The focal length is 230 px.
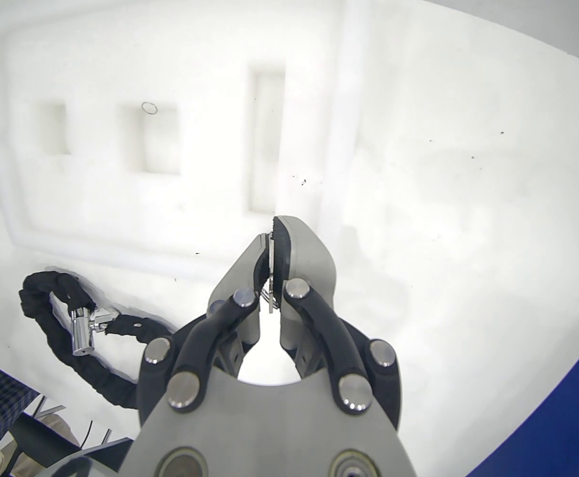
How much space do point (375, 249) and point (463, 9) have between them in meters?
0.17

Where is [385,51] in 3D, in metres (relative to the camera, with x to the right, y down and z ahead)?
(0.063, -0.124, 0.145)

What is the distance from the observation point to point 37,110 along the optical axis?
0.507ft

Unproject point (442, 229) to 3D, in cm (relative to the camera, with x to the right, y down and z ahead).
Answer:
(12.0, -0.6, 18.2)

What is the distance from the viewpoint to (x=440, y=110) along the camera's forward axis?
0.15m

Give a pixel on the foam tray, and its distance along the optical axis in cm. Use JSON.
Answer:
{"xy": [172, 133], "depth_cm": 15.2}

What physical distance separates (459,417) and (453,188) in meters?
0.25

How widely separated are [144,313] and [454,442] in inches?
15.49

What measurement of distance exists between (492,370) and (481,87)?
0.25m

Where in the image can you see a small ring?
(148, 108)

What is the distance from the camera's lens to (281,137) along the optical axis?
0.469 ft

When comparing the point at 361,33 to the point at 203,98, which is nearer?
the point at 361,33

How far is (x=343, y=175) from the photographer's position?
14.0cm

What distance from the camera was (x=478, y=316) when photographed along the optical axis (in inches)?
7.95

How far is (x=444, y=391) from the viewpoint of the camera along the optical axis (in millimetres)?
234

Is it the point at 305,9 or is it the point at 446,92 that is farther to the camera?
the point at 446,92

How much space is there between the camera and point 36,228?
0.19 meters

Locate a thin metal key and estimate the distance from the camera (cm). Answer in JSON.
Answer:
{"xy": [271, 265], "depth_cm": 11.5}

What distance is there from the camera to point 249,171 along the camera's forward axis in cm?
15.3

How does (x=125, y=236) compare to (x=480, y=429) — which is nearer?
(x=125, y=236)
